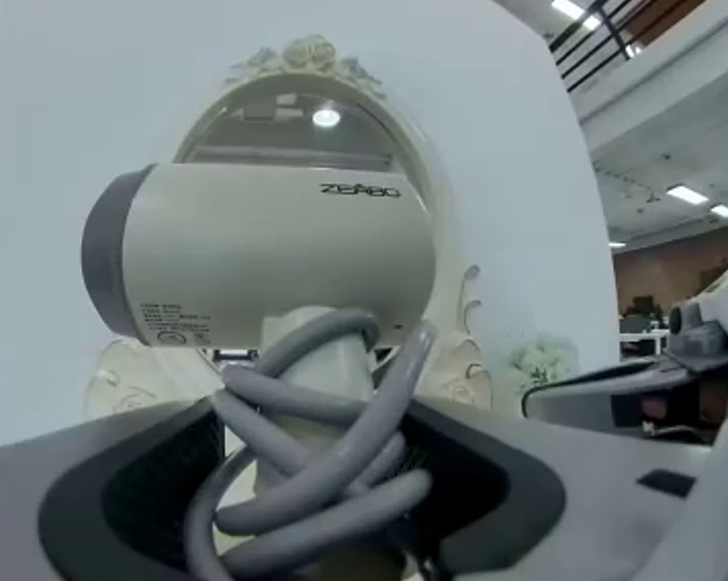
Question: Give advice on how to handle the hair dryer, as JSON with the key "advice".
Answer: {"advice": "Grip it firmly around the handle and wrapped cord, lift it steadily, and avoid letting the cord snag or unwind."}

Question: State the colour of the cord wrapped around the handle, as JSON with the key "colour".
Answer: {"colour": "grey"}

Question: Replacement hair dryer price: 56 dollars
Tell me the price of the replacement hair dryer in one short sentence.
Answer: The replacement hair dryer costs 56 dollars.

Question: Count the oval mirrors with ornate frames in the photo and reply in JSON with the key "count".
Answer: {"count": 1}

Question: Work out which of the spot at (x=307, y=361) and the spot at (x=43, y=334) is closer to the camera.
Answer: Should be the spot at (x=307, y=361).

